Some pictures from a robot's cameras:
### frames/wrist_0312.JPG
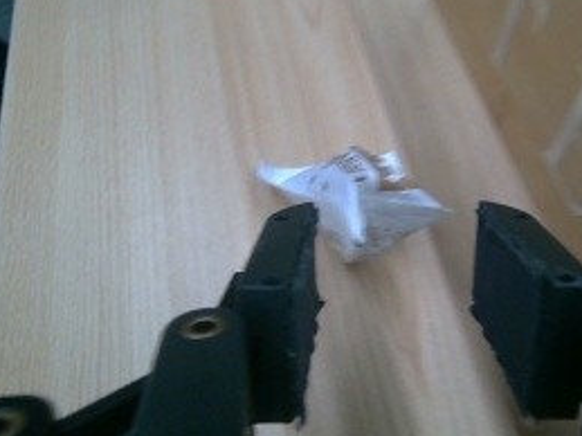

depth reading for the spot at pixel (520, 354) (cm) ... 7.7
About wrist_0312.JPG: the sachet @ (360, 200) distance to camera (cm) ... 12.4
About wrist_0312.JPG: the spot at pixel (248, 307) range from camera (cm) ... 7.3
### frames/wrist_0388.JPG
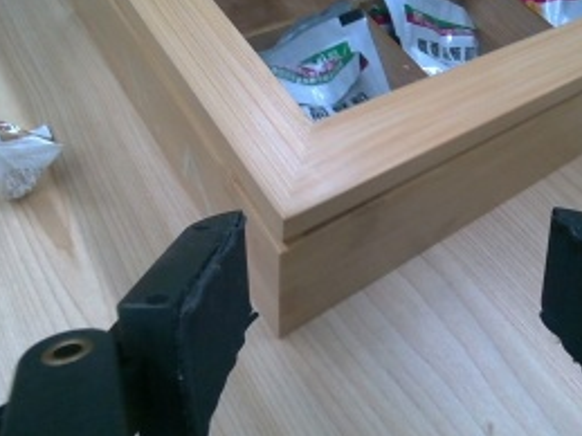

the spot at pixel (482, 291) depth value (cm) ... 20.9
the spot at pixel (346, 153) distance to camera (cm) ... 13.5
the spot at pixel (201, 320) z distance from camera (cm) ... 7.5
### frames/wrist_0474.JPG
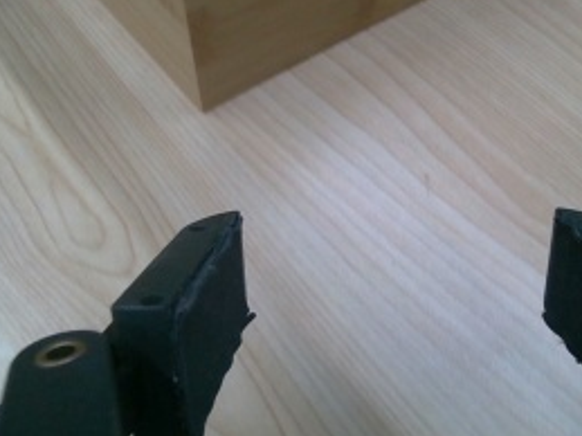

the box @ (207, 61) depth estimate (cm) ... 17.2
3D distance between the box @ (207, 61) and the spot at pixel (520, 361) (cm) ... 14.5
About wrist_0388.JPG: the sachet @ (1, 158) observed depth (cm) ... 20.6
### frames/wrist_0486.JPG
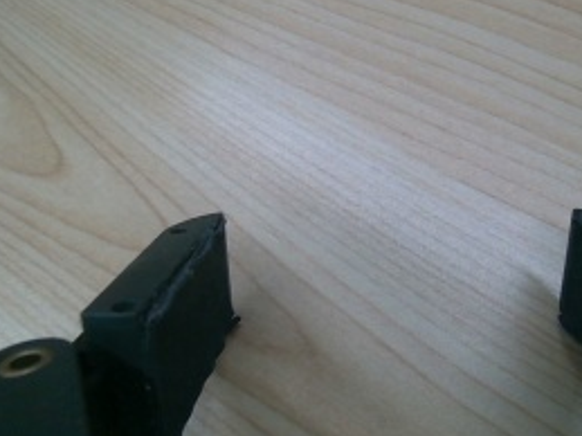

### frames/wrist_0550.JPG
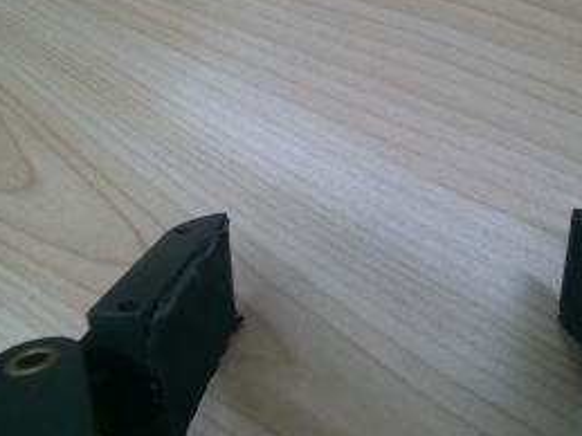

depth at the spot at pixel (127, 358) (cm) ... 6.5
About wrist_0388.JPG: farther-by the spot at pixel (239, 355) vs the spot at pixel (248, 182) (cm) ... 5.7
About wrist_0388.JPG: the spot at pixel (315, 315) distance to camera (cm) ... 19.9
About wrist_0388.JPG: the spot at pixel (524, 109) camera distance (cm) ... 15.3
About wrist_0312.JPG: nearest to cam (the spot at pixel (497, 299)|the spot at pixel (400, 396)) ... spot at pixel (497, 299)
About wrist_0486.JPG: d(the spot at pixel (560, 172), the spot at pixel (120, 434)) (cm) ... 10.8
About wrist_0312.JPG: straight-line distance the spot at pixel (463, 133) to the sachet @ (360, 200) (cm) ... 7.0
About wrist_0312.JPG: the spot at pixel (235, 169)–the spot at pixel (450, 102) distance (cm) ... 8.4
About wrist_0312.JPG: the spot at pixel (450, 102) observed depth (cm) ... 17.9
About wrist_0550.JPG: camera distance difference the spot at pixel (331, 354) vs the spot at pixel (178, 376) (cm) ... 3.0
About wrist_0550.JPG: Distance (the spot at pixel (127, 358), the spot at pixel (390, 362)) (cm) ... 5.3
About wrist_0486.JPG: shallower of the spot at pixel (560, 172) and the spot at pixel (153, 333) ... spot at pixel (153, 333)
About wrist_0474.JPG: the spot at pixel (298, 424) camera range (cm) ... 14.1
